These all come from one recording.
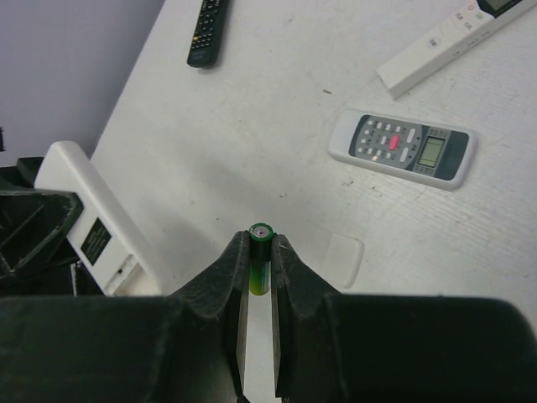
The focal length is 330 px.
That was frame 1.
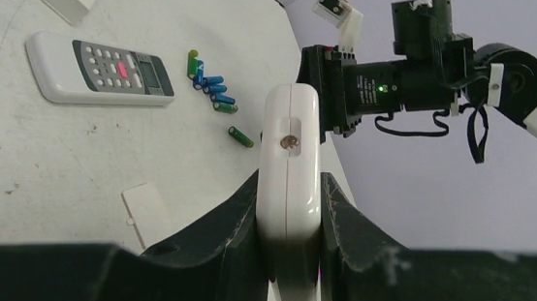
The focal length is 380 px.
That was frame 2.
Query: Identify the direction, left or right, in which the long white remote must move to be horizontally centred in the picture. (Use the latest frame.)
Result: Right.
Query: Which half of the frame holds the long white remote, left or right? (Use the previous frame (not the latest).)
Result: Right.
